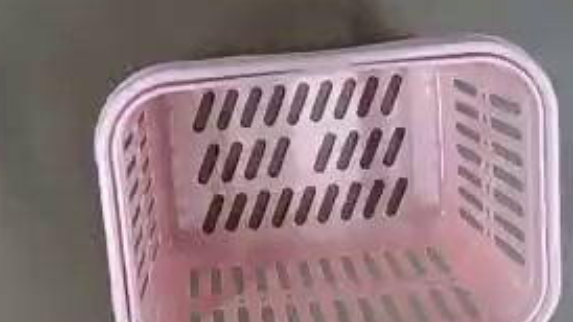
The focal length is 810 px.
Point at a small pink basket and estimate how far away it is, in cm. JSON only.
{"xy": [312, 208], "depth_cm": 64.3}
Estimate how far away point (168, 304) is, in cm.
55.9
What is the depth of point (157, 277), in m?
0.573
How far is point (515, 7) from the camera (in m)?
0.621
